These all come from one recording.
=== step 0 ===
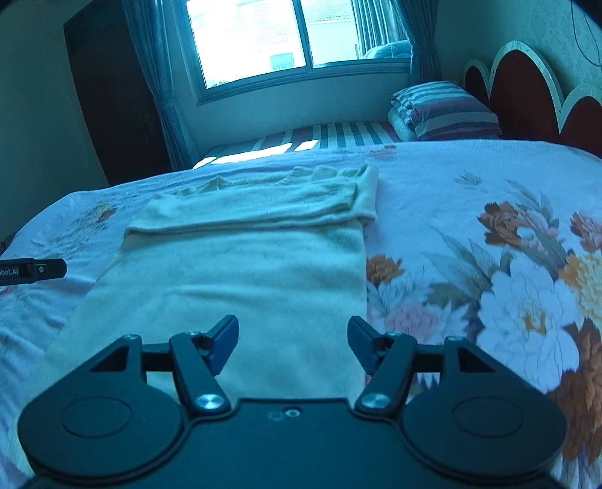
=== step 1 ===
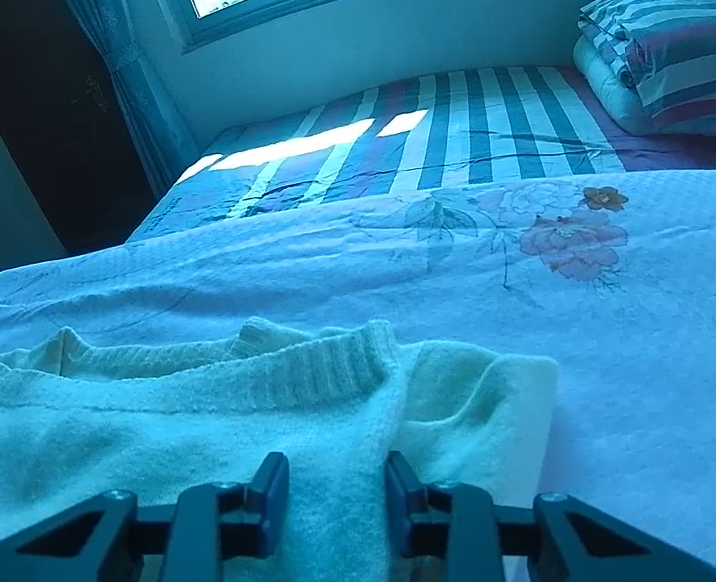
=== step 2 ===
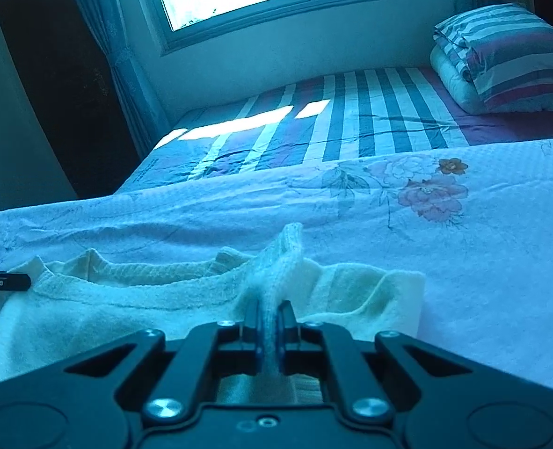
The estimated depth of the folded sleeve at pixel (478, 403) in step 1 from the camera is 6.0 inches.
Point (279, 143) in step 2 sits 45.3 inches from the camera.
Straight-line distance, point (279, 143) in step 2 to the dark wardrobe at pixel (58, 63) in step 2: 69.3 inches.
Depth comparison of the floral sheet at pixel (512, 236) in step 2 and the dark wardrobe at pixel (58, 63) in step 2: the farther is the dark wardrobe.
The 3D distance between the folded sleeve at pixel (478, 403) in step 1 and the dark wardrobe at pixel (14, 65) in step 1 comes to 100.6 inches.
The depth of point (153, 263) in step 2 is 11.5 inches.
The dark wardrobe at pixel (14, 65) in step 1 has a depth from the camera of 68.7 inches.
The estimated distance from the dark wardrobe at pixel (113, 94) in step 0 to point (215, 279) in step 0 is 97.8 inches.
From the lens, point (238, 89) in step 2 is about 71.2 inches away.
